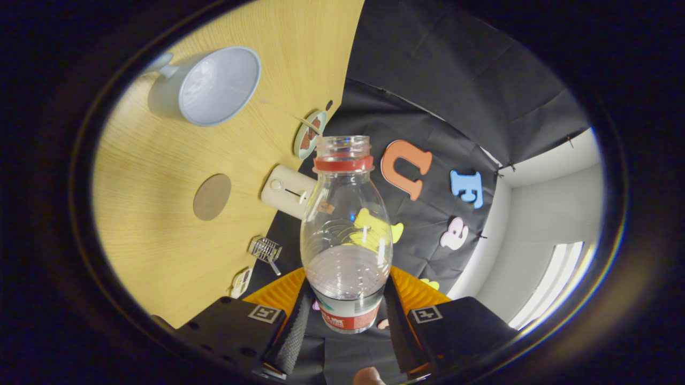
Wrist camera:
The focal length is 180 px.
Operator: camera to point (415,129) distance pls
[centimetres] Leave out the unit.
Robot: 95.7
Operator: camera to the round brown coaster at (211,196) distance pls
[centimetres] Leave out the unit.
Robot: 25.2
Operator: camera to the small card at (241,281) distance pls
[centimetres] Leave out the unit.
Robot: 49.7
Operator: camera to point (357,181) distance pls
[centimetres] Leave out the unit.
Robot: 9.1
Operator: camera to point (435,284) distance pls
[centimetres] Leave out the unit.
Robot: 100.2
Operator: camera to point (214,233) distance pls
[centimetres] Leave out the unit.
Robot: 30.5
